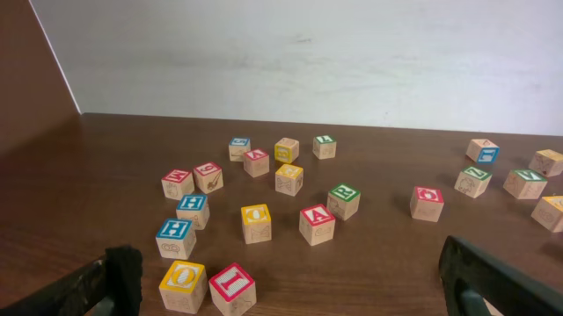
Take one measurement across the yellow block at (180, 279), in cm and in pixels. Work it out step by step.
Actual span ≈ 2.7 cm
Opposite edges: (179, 291), (184, 261)
Apparent span = √((184 − 179)² + (291 − 261)²) = 30 px
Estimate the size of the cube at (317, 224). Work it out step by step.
Actual span ≈ 4.0 cm
Opposite edges: (311, 207), (323, 241)
Apparent span = √((323 − 311)² + (241 − 207)²) = 36 px
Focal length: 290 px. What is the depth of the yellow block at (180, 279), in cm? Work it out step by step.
Depth = focal length × actual span ÷ apparent span = 290 × 2.7 ÷ 30 = 26.1 cm
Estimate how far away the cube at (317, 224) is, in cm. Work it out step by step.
Depth = focal length × actual span ÷ apparent span = 290 × 4.0 ÷ 36 = 32.2 cm
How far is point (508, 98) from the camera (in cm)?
55.3
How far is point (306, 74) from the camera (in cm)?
57.3
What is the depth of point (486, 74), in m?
0.535
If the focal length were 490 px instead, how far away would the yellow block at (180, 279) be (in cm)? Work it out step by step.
Depth = focal length × actual span ÷ apparent span = 490 × 2.7 ÷ 30 = 44.1 cm
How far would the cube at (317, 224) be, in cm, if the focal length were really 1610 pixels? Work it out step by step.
Depth = focal length × actual span ÷ apparent span = 1610 × 4.0 ÷ 36 = 178.9 cm
